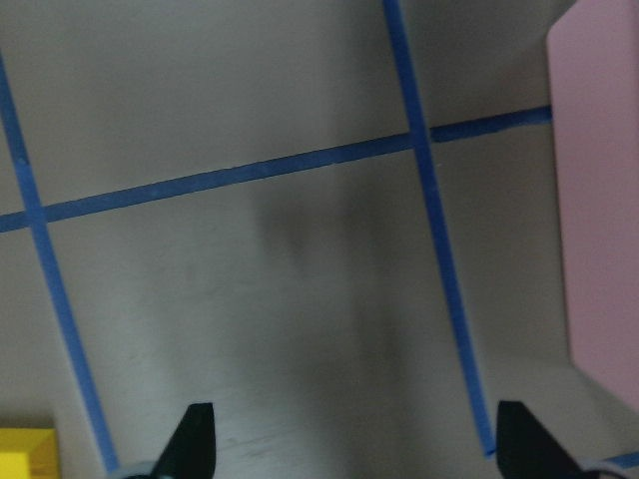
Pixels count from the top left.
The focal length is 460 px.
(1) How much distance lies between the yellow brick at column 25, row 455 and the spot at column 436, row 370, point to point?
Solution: I'd say 24.6 cm.
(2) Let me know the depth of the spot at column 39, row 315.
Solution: It's roughly 27.3 cm from the lens.
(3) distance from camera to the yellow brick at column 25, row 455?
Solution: Approximately 26.4 cm.
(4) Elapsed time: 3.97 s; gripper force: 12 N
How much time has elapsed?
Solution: The elapsed time is 3.97 s.
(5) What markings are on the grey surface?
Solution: Blue lines cross it in a grid pattern.
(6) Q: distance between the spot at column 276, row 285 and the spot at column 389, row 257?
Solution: That's roughly 7.0 cm.
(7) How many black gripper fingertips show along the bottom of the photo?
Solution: Two
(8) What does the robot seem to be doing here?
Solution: Reaching toward objects on a surface
